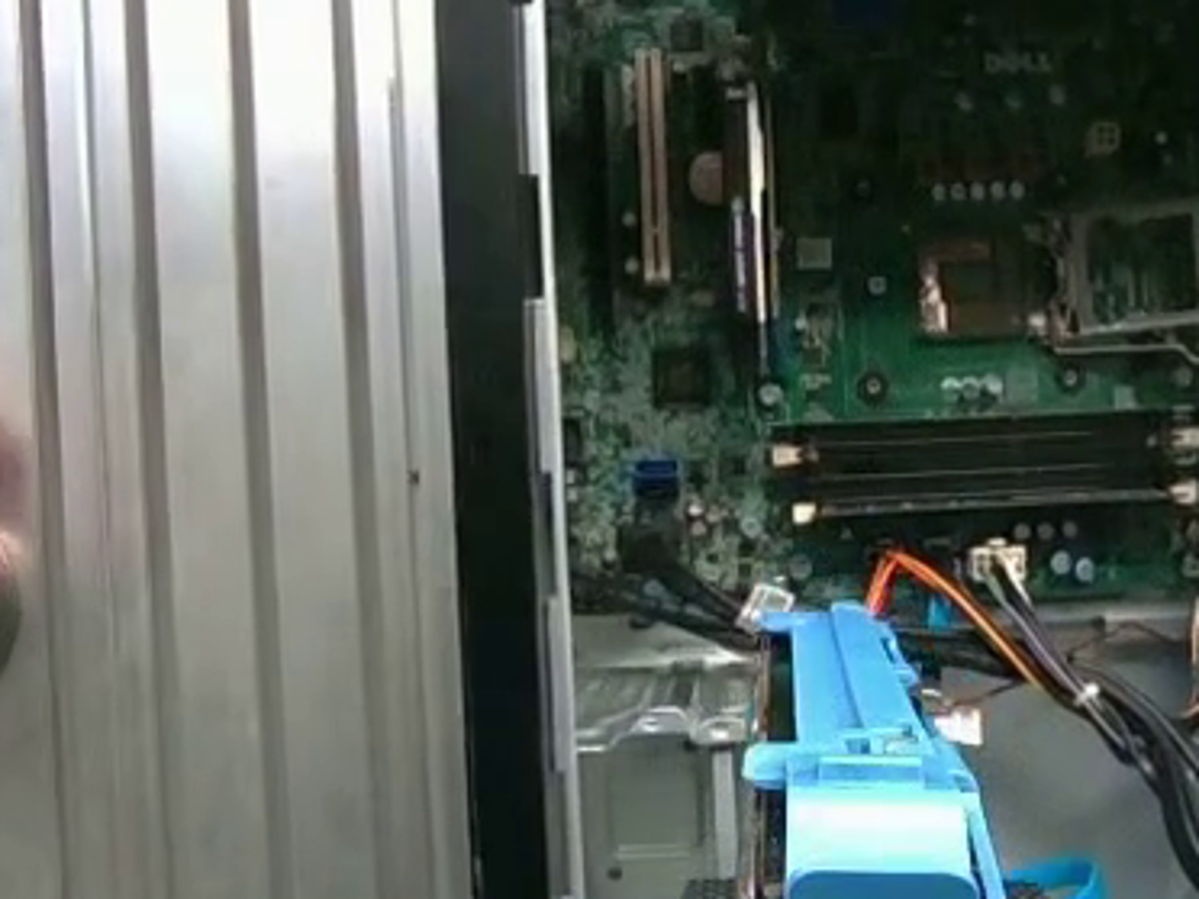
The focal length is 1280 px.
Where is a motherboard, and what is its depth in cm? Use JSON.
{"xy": [891, 272], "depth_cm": 48.2}
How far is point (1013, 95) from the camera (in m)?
0.48
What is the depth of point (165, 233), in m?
0.49
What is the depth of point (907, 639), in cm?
43.2
